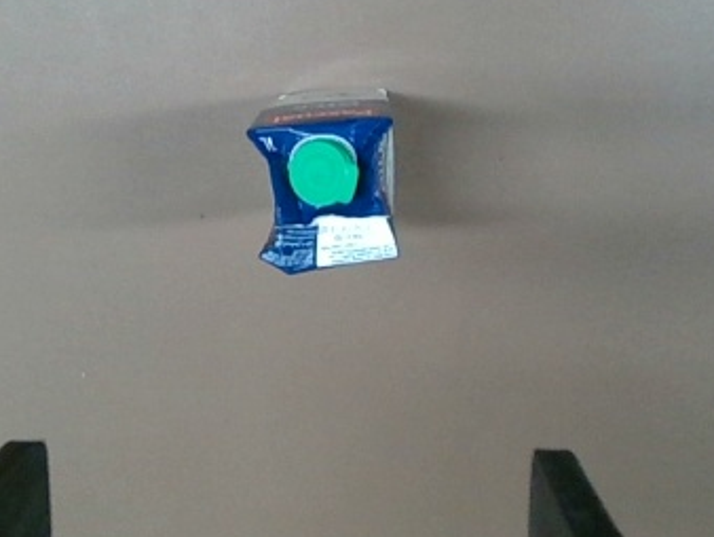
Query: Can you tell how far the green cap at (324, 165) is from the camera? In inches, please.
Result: 15.1
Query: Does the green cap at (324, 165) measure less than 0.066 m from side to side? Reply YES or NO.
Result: YES
